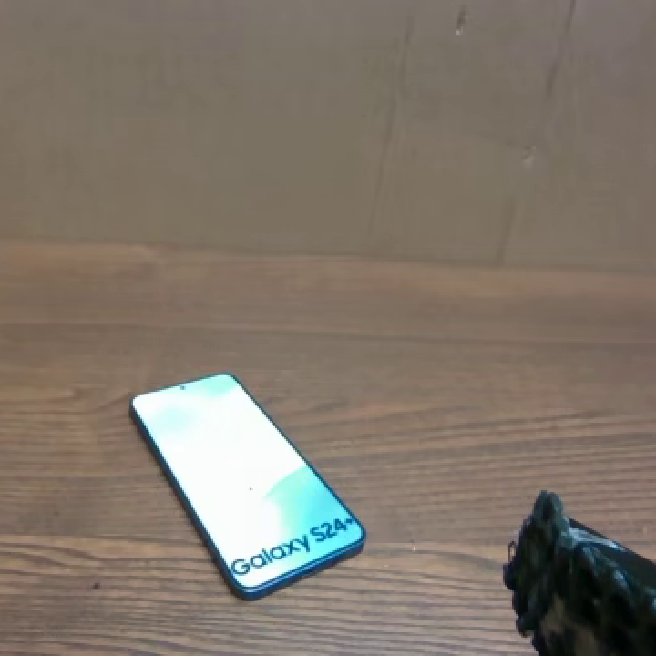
fingertips to the phone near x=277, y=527 along approach axis: 15 centimeters
the phone left-right relation to gripper: right
